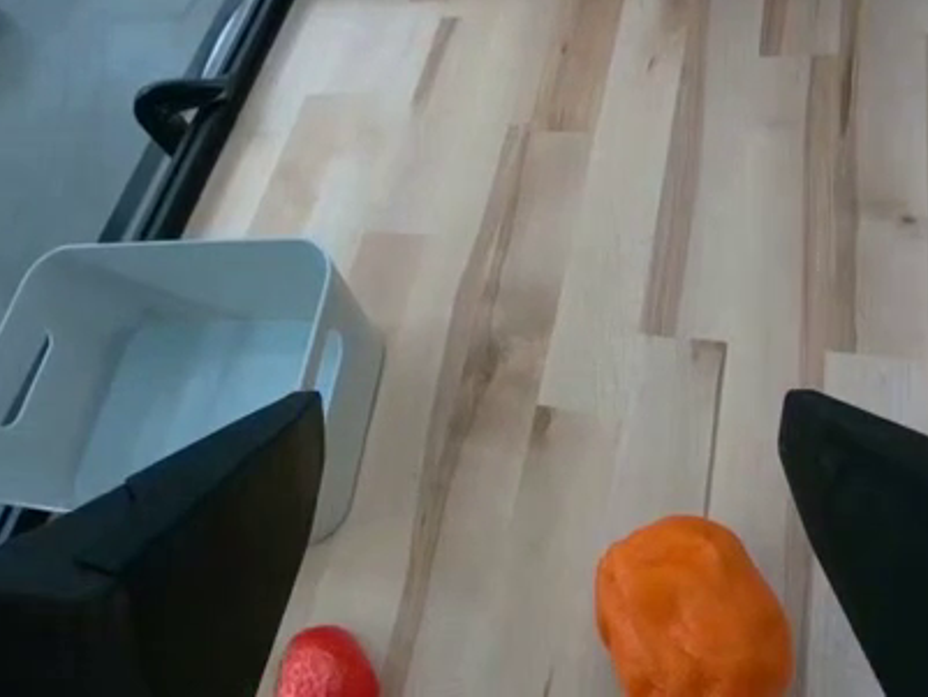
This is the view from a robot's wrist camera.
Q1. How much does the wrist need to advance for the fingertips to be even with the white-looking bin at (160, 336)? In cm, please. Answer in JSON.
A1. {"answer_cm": 32.9}

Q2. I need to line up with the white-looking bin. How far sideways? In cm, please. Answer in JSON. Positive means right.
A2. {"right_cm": -21.5}

